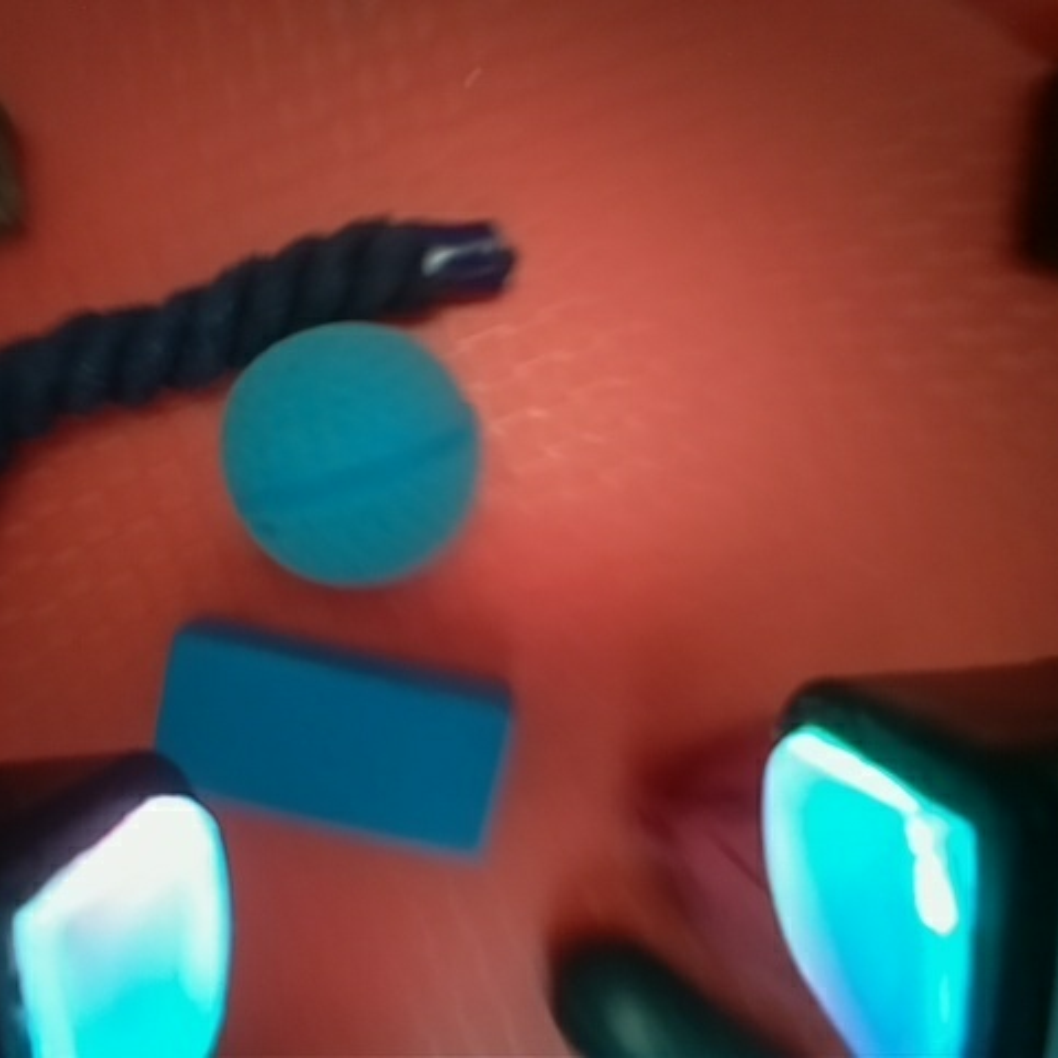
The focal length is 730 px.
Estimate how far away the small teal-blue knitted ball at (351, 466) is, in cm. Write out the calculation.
Actual span ≈ 4.0 cm
Opposite edges: (351, 325), (351, 585)
Span in pixels = 585 - 325 = 260 px
Depth = focal length × actual span / span in pixels = 730 × 4.0 / 260 = 11.2 cm
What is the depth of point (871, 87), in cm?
13.6
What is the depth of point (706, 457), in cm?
13.9
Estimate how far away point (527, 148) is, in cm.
13.6
